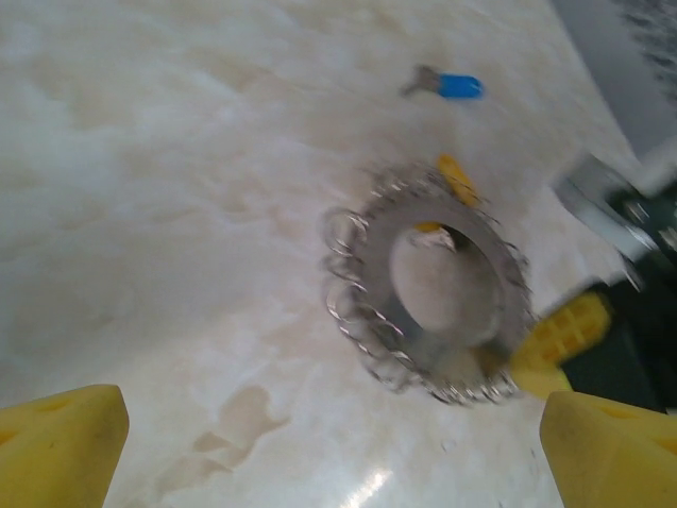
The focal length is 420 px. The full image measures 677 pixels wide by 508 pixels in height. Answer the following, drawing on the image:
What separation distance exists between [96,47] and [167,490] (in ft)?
0.700

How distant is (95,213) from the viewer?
0.609 ft

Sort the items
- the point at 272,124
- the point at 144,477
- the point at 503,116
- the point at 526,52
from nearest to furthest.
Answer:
the point at 144,477 → the point at 272,124 → the point at 503,116 → the point at 526,52

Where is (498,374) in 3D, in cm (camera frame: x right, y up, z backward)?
(10.7, -8.1, -27.9)

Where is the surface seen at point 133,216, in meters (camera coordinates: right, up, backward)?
(-0.096, 0.018, -0.194)

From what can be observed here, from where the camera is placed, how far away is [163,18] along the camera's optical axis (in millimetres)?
235

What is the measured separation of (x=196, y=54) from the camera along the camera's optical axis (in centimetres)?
23.9

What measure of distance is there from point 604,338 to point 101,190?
243 mm

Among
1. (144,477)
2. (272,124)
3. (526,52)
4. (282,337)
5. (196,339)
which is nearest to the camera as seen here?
(144,477)

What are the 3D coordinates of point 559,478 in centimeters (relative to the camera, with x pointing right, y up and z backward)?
(4.7, -4.8, -8.9)

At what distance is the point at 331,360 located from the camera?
0.226 metres

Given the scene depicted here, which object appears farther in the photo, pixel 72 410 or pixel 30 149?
pixel 30 149

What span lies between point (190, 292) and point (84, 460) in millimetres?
122

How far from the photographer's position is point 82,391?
8.5cm

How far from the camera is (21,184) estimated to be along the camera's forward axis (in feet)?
0.571

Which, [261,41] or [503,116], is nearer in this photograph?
[261,41]

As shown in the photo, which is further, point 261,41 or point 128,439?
point 261,41

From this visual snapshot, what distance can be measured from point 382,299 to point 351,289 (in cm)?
2.2

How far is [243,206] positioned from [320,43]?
0.484ft

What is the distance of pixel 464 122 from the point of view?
0.360m

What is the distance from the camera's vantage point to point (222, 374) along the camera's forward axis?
7.63 inches

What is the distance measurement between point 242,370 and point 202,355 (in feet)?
0.068

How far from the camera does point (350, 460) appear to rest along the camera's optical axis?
0.701 ft
